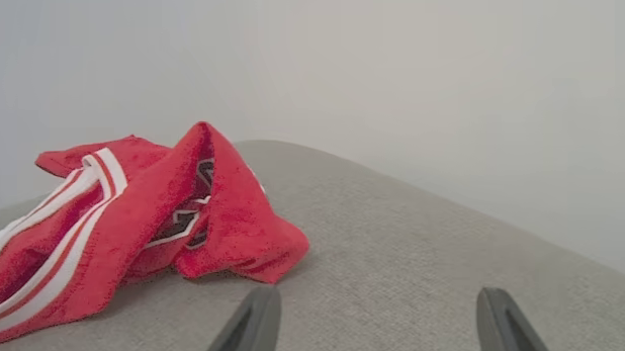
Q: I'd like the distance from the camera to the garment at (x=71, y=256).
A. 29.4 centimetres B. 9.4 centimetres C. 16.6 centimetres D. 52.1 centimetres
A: A. 29.4 centimetres
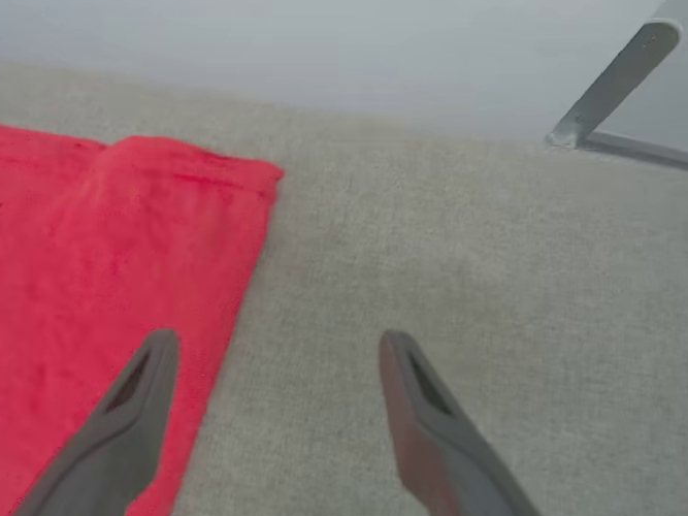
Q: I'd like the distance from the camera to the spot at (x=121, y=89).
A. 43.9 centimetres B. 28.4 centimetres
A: B. 28.4 centimetres
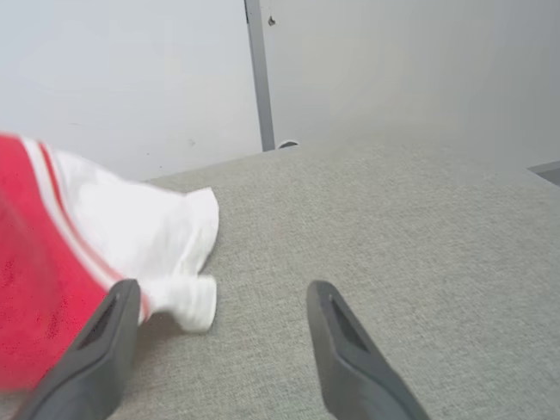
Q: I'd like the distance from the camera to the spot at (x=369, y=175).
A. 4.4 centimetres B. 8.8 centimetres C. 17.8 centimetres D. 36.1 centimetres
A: D. 36.1 centimetres
